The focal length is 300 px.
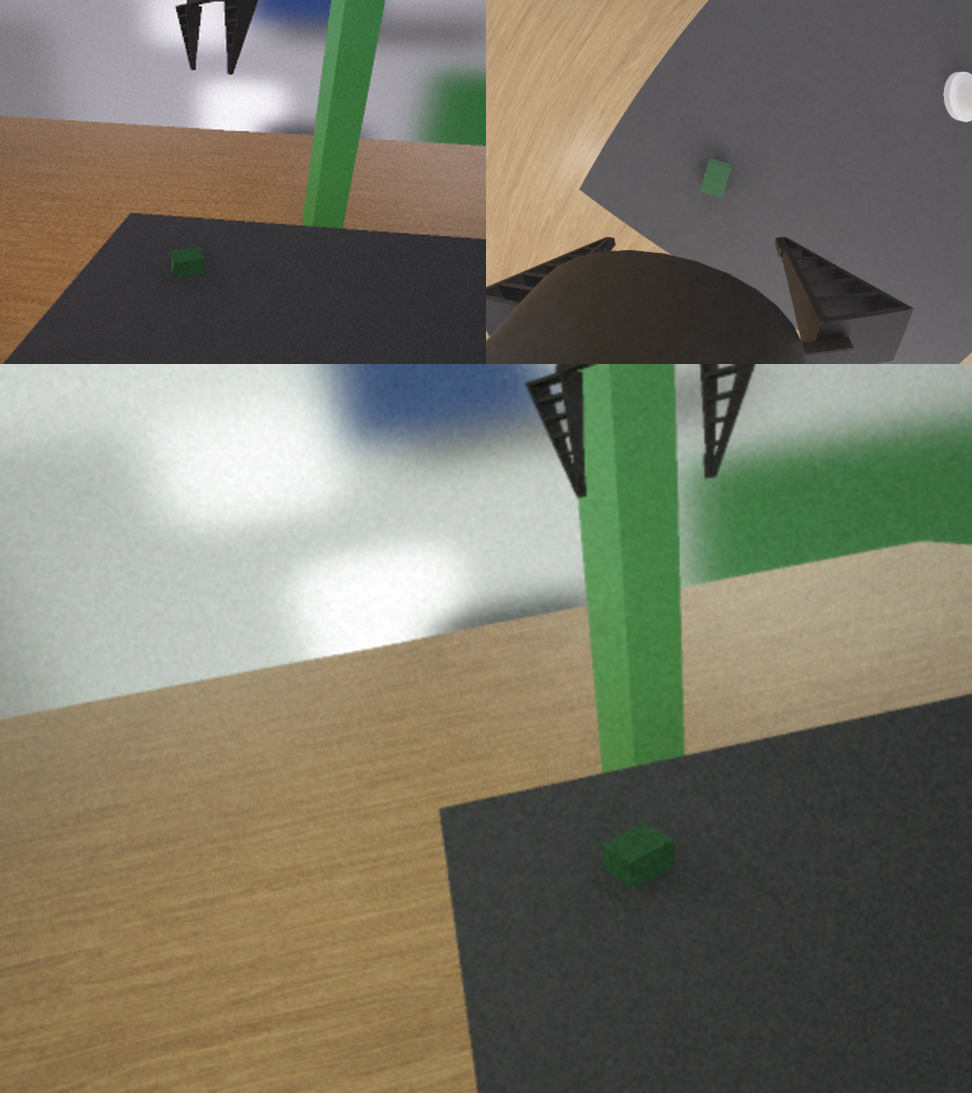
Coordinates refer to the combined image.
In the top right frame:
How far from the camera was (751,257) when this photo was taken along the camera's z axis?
0.493 meters

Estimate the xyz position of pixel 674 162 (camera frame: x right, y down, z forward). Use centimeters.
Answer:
(-8.3, -3.1, 44.6)

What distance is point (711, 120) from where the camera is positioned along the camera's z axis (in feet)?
1.410

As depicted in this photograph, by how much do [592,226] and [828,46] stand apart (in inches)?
52.53

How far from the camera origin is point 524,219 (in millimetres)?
1345

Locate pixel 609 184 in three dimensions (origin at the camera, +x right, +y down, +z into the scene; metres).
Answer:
(-0.192, 0.003, 0.454)

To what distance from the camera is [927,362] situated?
0.611 m

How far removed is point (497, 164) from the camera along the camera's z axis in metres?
1.256

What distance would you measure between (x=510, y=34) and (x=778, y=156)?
1.493m

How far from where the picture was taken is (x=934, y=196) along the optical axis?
46.8 cm

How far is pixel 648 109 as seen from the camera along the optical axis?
0.423m

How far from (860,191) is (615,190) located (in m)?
0.403

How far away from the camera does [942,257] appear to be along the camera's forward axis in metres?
0.506
